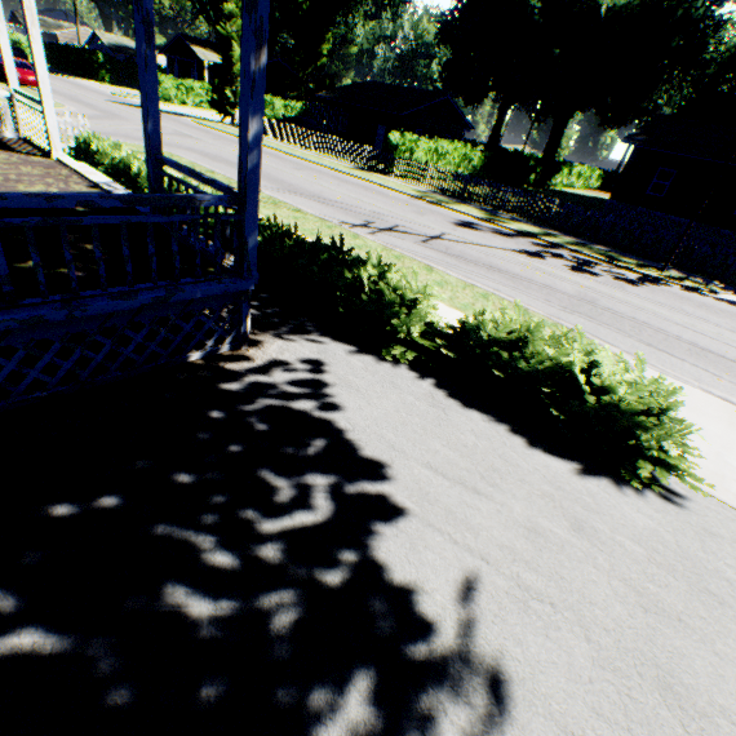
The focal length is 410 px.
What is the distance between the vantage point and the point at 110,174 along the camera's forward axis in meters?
13.1

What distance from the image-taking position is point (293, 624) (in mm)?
2934

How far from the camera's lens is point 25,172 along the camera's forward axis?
7967 millimetres

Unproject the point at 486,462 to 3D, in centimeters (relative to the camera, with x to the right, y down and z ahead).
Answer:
(139, 113, 490)

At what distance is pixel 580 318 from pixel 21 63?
41.5 m

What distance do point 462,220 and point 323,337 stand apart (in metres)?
13.9

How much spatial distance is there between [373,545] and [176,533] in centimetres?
168

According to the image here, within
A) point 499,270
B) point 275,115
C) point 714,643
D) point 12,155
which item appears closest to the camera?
point 714,643

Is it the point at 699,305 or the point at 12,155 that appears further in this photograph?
the point at 699,305

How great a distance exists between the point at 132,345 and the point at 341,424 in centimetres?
263

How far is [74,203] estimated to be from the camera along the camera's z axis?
3.73m

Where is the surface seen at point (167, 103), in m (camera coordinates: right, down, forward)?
(-20.81, -27.20, 43.04)

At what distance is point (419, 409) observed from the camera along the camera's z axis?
18.2 ft

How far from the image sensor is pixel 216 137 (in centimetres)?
2673

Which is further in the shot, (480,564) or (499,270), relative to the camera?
(499,270)

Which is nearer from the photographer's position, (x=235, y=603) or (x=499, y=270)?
(x=235, y=603)

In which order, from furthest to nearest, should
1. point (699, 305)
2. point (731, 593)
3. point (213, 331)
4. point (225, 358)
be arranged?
point (699, 305) → point (213, 331) → point (225, 358) → point (731, 593)

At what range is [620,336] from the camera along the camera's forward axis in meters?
9.49

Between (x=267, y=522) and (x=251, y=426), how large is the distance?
1.30m

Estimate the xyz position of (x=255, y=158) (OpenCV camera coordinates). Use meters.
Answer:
(-1.29, -2.38, 4.75)

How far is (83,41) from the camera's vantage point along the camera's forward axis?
78.7m

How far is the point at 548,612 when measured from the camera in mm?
3427

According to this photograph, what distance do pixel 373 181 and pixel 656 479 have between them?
68.7ft
